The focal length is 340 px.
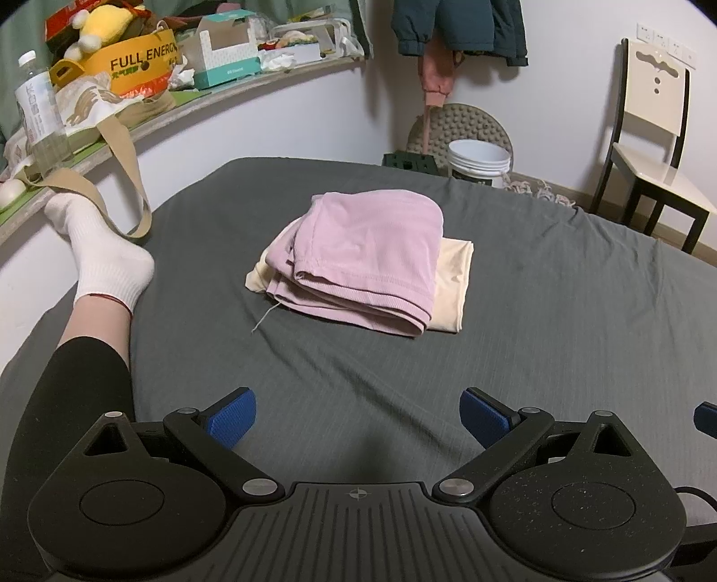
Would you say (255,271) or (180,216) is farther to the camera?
(180,216)

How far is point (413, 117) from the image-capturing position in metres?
1.365

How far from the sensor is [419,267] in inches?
12.96

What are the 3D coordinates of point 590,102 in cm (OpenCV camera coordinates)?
(103.5, -92.7, 100.9)

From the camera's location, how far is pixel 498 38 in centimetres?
89.2

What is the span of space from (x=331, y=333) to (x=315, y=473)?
0.141 meters

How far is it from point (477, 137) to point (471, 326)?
4.602ft

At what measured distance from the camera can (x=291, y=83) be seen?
0.776m

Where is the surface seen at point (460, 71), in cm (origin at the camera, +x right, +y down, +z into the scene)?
(45.8, -106.6, 117.4)

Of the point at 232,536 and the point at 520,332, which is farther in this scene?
the point at 520,332

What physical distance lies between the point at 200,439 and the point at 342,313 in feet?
0.885

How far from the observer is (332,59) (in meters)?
0.869

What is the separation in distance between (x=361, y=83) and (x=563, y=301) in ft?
3.906

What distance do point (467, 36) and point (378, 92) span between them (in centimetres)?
52.4

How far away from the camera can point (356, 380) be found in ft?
0.988

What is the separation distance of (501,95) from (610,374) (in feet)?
4.669

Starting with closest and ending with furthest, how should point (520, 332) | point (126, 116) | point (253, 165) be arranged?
1. point (520, 332)
2. point (126, 116)
3. point (253, 165)

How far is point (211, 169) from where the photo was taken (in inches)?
25.39

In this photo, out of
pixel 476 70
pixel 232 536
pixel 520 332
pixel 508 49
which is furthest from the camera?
pixel 476 70

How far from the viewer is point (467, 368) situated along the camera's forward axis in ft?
1.004

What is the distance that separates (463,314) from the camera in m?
0.348

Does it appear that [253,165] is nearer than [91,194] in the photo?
No

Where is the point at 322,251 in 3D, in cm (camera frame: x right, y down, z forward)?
(-3.7, -6.1, 34.8)
